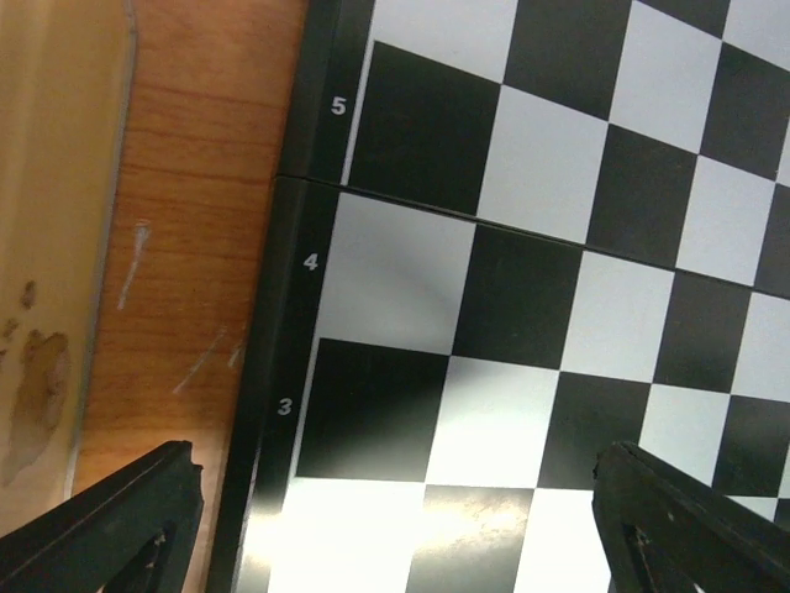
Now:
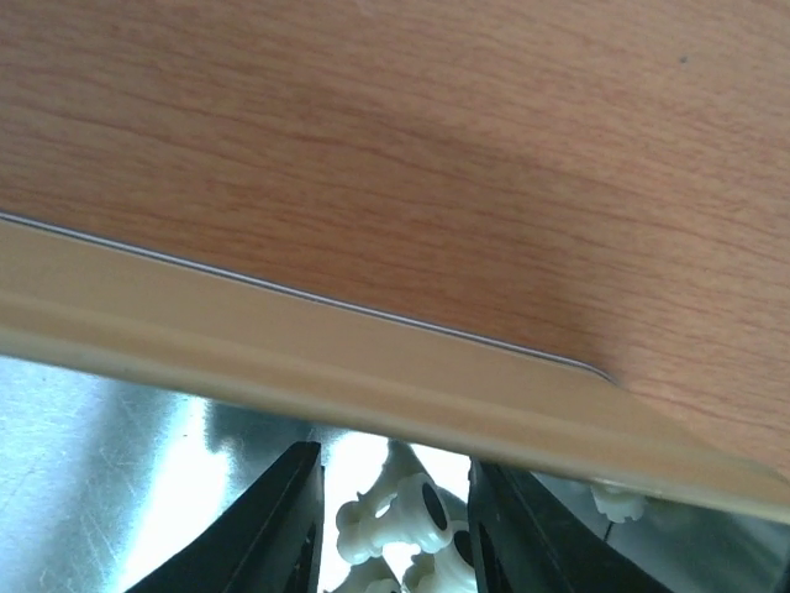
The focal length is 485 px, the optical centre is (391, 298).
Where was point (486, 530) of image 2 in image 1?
on the gripper
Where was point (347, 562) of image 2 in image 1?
out of view
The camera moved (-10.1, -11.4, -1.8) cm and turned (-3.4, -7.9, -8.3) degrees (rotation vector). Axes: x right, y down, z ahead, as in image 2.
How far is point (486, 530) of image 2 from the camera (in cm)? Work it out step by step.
In image 1: it moves with the camera, so can't triangulate
Estimated depth ~ 8.8 cm
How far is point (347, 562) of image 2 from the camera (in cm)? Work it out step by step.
In image 1: out of view, so can't triangulate
Estimated depth ~ 11.0 cm
